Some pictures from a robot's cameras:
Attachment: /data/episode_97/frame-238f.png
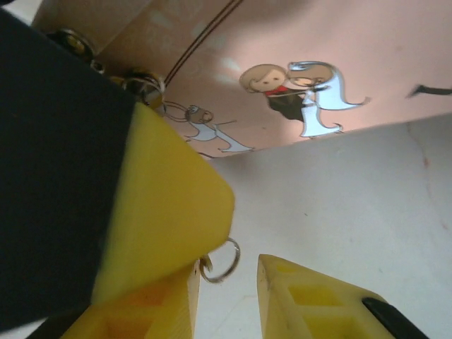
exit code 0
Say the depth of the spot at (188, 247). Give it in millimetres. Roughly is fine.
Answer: The camera sees the spot at (188, 247) at a depth of 61 millimeters.
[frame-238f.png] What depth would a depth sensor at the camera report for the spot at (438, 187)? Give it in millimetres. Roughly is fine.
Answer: The distance from the camera to the spot at (438, 187) comes out to 96 millimeters.
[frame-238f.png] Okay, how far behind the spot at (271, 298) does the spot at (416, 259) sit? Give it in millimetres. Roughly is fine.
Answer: The difference in camera distance, the spot at (416, 259) minus the spot at (271, 298), is 27 millimeters.
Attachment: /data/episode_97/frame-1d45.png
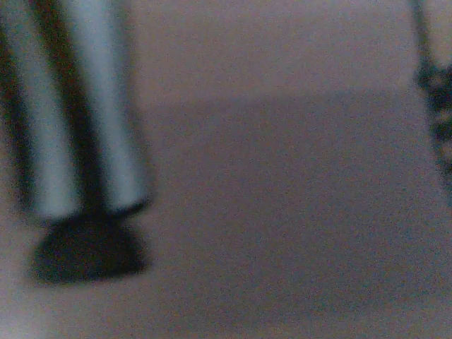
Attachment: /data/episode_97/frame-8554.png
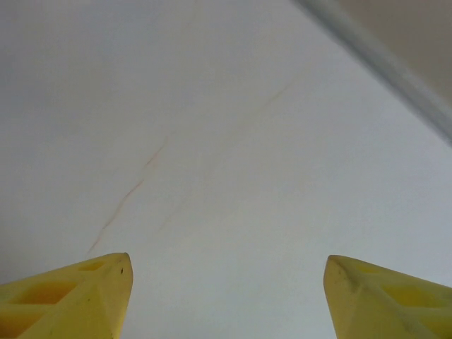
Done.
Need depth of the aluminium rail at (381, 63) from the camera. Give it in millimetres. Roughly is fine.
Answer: The camera is separated from the aluminium rail at (381, 63) by 260 millimeters.
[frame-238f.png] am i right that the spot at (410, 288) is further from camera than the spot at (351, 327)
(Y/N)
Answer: Y
